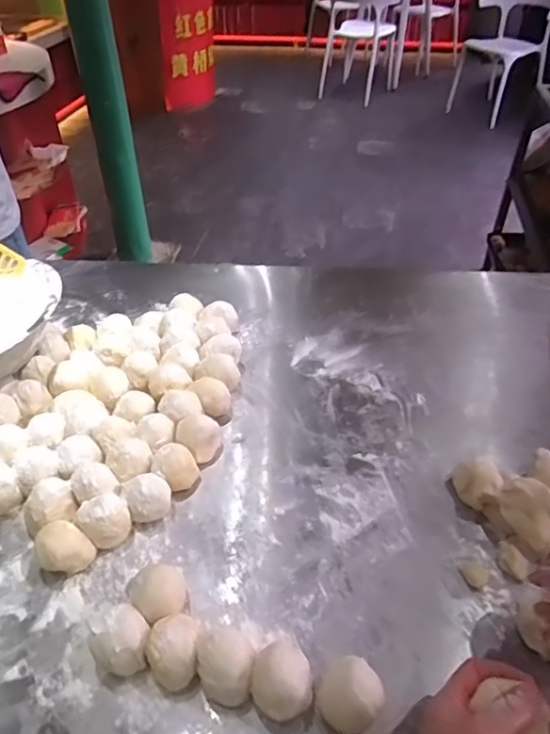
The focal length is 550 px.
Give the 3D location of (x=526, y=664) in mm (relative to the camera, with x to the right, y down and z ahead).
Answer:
(232, 274, 527)

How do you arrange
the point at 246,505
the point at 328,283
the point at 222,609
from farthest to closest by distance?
1. the point at 328,283
2. the point at 246,505
3. the point at 222,609

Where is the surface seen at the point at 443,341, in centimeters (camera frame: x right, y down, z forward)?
(26.3, -4.0, 86.9)

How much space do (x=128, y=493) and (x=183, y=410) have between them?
125 mm

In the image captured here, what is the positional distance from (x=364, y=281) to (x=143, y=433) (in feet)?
1.56

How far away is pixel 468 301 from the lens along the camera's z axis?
0.92m

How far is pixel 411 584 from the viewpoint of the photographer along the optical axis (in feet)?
1.88

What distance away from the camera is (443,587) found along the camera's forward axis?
575mm

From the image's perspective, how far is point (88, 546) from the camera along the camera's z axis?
1.869 feet

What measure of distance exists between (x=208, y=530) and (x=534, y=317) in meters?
0.64

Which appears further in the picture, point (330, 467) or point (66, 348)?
point (66, 348)

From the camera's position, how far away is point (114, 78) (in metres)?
1.98

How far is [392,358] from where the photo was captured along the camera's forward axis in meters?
0.83

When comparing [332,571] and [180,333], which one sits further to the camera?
[180,333]

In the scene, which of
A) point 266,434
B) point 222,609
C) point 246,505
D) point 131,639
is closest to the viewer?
point 131,639

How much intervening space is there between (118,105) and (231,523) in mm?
1934

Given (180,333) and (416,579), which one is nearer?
(416,579)

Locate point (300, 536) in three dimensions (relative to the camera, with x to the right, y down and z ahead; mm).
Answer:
(28, 186, 613)

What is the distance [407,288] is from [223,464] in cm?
44.1

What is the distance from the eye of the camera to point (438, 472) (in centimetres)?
67.8

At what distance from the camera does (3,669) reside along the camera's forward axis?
0.51 meters

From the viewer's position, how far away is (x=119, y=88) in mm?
2019

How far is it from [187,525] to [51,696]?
200 mm
